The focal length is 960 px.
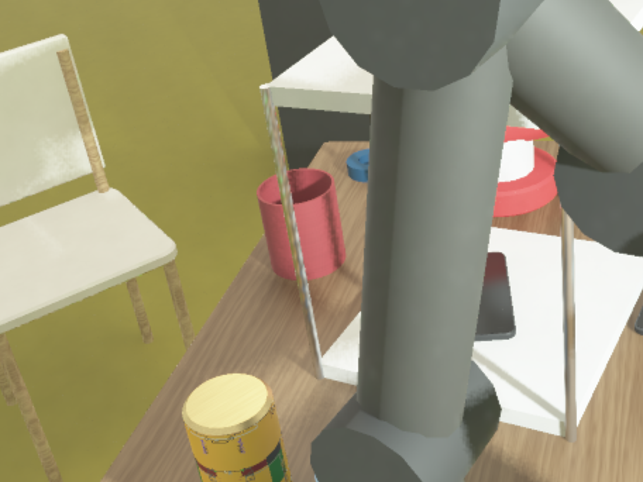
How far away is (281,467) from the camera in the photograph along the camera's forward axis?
0.786m

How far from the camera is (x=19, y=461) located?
223.3cm

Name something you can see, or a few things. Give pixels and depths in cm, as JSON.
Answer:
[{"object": "mug", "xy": [310, 221], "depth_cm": 107.2}, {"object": "can", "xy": [239, 450], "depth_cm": 74.8}]

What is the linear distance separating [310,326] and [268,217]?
205 millimetres

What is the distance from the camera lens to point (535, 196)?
1154mm

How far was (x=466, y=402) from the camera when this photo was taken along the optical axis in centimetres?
56.9

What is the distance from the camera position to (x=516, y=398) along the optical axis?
2.814 ft

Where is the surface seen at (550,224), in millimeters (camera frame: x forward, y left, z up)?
(1134, -270, 19)

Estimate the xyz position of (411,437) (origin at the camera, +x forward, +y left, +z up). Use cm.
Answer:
(53.7, -5.0, -11.0)

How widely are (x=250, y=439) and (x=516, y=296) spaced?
36.7 centimetres

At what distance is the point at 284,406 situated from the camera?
92.2 centimetres

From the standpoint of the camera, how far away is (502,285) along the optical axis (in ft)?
3.272

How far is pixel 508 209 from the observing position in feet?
3.788
